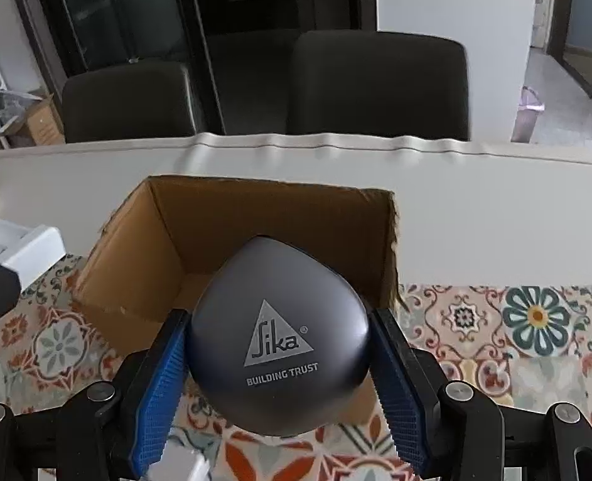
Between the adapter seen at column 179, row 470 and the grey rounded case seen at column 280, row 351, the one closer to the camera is the grey rounded case.
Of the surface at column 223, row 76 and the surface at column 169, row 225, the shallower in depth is the surface at column 169, row 225.
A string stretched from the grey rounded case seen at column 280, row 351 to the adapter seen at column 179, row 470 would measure 0.26 m.
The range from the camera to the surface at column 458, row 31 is 1.16 m.
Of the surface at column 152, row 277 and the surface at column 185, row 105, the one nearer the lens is the surface at column 152, row 277.
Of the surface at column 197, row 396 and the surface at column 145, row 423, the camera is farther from the surface at column 197, row 396.
